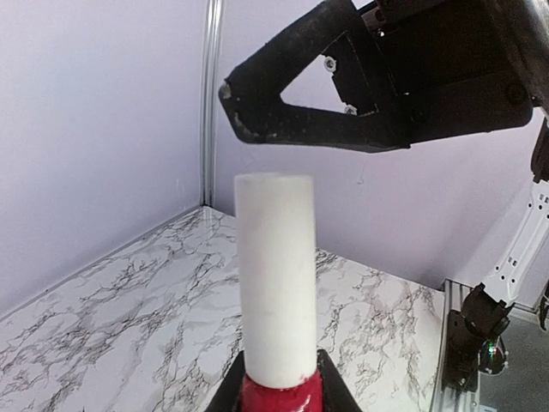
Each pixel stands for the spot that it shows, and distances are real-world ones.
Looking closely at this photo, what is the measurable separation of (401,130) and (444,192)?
1.836 ft

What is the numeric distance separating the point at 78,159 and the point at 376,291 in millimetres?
683

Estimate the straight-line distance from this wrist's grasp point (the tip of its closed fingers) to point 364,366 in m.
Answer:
0.395

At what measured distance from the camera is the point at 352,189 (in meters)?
0.673

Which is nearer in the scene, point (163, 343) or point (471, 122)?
point (471, 122)

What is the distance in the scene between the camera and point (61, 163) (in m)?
0.458

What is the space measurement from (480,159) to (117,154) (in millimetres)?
793

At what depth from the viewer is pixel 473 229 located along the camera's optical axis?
1.845 ft

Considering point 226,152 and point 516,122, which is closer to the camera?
point 516,122

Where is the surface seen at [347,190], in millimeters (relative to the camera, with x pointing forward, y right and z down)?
(680, 162, -49)

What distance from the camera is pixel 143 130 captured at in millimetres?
621

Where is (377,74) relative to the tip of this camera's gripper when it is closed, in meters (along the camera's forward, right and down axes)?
(0.005, 0.036, -0.105)

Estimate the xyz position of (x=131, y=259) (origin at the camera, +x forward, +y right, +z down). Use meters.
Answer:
(0.591, -0.335, 0.109)

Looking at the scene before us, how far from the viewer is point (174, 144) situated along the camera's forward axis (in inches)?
28.45

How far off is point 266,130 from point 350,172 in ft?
2.052

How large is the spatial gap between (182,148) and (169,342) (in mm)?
521

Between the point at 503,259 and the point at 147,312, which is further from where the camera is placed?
the point at 147,312

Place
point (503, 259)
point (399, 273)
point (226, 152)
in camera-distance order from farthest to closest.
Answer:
point (226, 152) → point (399, 273) → point (503, 259)

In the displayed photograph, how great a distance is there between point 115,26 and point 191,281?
1.843ft

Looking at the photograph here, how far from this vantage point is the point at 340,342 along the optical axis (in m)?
0.453

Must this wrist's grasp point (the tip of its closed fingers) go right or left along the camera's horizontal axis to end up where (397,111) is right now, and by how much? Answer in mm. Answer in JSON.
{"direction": "right", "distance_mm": 46}

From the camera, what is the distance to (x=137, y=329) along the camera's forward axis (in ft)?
1.411

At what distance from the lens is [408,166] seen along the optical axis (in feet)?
1.943

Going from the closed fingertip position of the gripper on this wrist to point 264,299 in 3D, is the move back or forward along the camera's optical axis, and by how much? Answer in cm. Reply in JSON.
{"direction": "back", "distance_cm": 3.9}

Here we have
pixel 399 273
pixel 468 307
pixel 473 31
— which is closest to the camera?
pixel 473 31

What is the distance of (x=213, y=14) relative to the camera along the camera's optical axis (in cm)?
64.2

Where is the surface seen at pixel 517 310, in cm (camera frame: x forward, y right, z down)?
(51.8, 58.4, 24.3)
